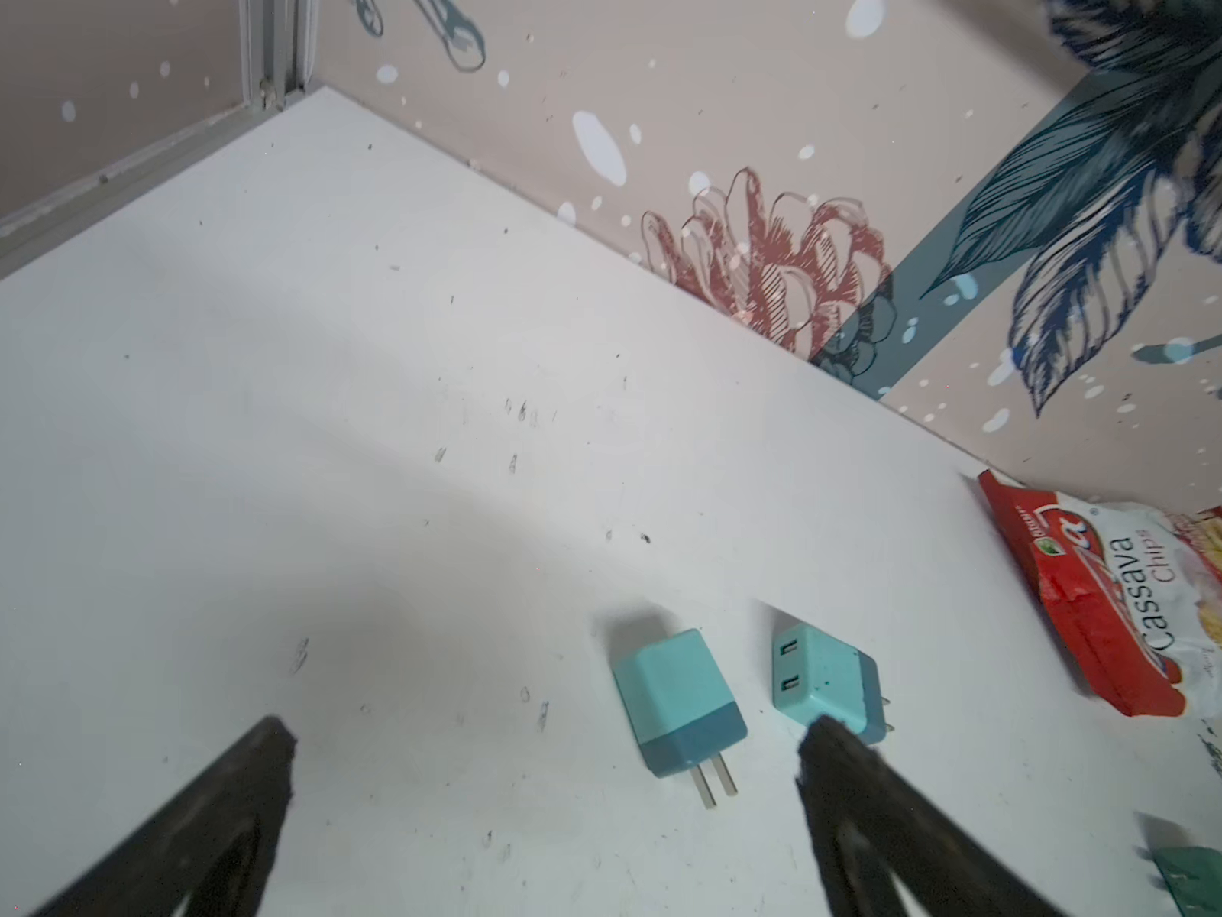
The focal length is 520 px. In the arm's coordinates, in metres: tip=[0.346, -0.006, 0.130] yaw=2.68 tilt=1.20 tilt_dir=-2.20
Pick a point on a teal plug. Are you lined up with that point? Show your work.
Teal plug: at (678, 704)
Going straight down, the gripper lands at: (402, 823)
Offset right in the picture ≈ 0.101 m
Offset up in the picture ≈ 0.039 m
Picture right, in the arm's axes = (cos(yaw), sin(yaw)) = (cos(2.68), sin(2.68)) = (-0.895, 0.445)
Picture up, in the arm's axes = (-sin(yaw), cos(yaw)) = (-0.445, -0.895)
Move = offset right · picture right + offset up · picture up = 0.101 · (-0.895, 0.445) + 0.039 · (-0.445, -0.895) = (-0.108, 0.010) m
Goal = tip + move = (0.346, -0.006) + (-0.108, 0.010) = (0.238, 0.004) m
Length of the move = √((-0.108)² + 0.010²) = 0.108 m
Lined up (within 0.02 m)? 0.108 ≥ 0.02, so no
